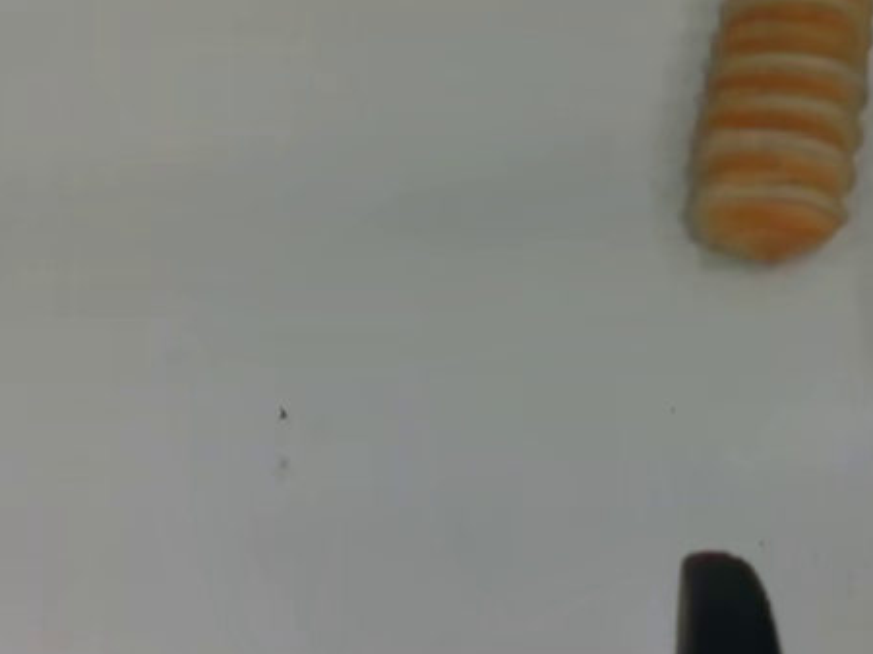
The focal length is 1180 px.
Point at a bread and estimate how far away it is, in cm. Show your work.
Position in the image: (779, 134)
Edge pixels: (708, 79), (860, 108)
Size in pixels = √((860 − 708)² + (108 − 79)²) = 155 px
Physical size ≈ 6.1 cm
Depth = focal length × physical size / size in pixels = 1180 × 6.1 / 155 = 46.4 cm
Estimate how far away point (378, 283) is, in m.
0.482
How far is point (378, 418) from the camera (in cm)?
46.5
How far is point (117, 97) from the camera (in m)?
0.508
